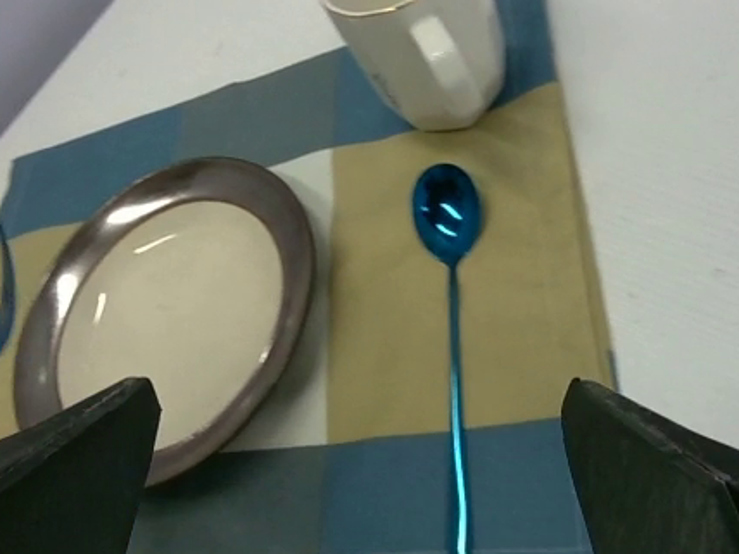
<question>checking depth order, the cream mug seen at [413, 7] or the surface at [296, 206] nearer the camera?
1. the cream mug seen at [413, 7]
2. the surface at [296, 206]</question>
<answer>1. the cream mug seen at [413, 7]</answer>
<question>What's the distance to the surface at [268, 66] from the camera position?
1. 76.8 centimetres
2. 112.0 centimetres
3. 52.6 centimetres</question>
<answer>3. 52.6 centimetres</answer>
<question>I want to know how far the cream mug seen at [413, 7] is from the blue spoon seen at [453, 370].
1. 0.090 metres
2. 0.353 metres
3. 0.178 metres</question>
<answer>3. 0.178 metres</answer>
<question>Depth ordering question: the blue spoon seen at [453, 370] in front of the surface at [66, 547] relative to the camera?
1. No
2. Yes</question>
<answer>1. No</answer>
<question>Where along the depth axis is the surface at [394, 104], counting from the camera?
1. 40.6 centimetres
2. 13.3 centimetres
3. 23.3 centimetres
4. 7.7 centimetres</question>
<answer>1. 40.6 centimetres</answer>
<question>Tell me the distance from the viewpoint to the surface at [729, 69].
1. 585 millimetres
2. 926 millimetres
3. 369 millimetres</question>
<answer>3. 369 millimetres</answer>
